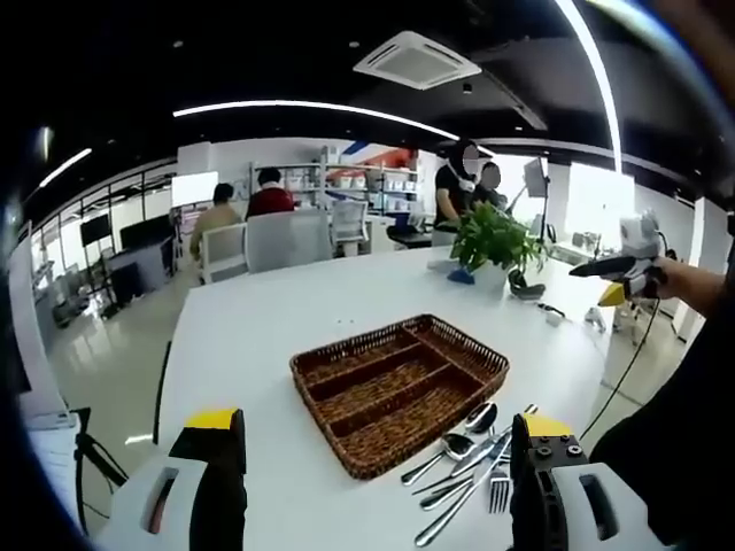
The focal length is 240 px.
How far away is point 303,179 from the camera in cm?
490.2

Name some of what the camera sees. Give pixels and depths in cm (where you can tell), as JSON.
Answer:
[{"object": "empty wicker tray", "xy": [396, 385]}, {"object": "white table", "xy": [276, 320], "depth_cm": 61.7}, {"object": "potted plant", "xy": [494, 241], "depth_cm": 75.5}]

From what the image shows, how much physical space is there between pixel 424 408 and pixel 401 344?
0.603ft

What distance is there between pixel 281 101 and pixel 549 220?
605.3 centimetres

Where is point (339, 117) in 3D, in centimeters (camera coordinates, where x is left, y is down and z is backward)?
(91.1, -393.8, -424.2)

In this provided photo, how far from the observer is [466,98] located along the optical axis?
2.946 m

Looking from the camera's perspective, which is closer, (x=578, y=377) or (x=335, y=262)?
(x=578, y=377)

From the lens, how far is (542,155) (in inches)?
162.92

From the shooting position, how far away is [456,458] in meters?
0.273

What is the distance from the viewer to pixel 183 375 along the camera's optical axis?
0.365 metres

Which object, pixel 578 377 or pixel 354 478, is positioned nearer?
pixel 354 478

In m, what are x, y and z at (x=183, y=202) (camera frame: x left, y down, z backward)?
(2.242, -1.057, -1.911)

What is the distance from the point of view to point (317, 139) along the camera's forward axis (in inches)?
186.97

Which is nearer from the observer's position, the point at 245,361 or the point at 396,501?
the point at 396,501

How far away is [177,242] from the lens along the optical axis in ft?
10.210

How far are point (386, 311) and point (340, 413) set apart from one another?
0.388 metres

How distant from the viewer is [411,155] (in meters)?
6.012

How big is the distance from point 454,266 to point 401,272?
24.4 cm
